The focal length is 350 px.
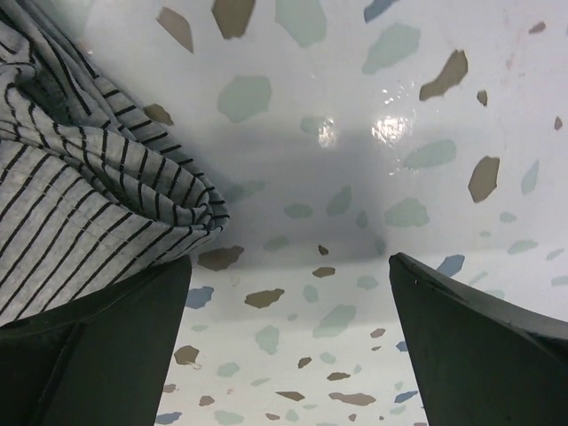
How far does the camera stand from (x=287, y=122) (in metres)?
0.12

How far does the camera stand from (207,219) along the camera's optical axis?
0.13 m

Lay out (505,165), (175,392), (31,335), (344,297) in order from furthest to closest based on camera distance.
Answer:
(175,392) → (344,297) → (505,165) → (31,335)

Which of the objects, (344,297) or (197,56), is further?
(344,297)

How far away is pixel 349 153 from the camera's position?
0.13 metres

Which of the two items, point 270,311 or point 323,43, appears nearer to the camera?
point 323,43

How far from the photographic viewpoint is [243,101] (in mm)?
120

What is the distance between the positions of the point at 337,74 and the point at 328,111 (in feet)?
0.04

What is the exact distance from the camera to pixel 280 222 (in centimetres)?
14.6

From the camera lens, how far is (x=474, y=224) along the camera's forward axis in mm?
154

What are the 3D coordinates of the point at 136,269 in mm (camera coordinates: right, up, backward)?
(-55, -18, -124)

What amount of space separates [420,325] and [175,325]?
0.09m

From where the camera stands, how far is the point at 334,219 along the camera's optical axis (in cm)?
14.7

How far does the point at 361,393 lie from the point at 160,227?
0.17 m

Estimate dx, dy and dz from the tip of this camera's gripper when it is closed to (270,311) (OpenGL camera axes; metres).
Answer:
(-0.009, -0.028, -0.022)

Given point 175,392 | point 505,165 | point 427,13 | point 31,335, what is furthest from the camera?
point 175,392

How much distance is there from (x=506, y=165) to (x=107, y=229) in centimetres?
15.3

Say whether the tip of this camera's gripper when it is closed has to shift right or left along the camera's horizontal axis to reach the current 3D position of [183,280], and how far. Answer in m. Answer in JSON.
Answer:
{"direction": "left", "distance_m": 0.043}

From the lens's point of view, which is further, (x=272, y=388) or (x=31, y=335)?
(x=272, y=388)

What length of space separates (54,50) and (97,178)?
3.9cm

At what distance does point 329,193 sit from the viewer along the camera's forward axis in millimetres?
140

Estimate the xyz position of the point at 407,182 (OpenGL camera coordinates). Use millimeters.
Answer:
(47, 15, -141)

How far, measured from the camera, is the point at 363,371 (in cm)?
20.2

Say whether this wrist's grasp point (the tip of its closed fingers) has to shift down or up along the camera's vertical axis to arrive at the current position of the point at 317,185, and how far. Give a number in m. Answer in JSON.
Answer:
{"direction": "up", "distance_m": 0.031}

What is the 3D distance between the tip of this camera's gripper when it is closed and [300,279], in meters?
0.02

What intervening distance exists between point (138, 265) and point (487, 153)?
0.457ft

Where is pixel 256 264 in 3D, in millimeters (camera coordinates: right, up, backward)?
(-16, -21, -156)
